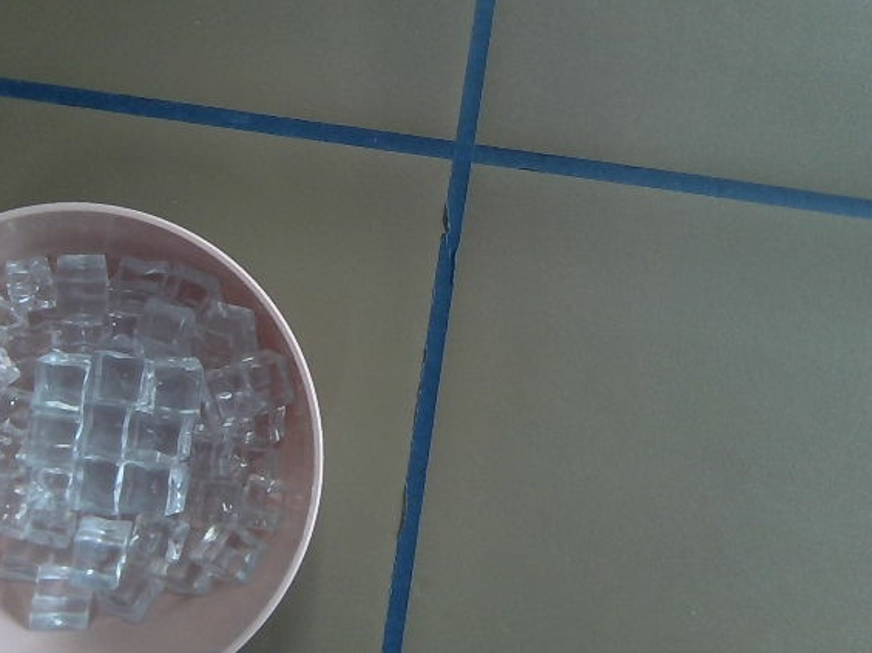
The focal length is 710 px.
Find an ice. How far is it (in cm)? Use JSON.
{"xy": [30, 281], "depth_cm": 32.9}
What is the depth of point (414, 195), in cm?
38.4
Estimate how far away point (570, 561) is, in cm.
37.5
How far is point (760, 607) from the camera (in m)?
0.374
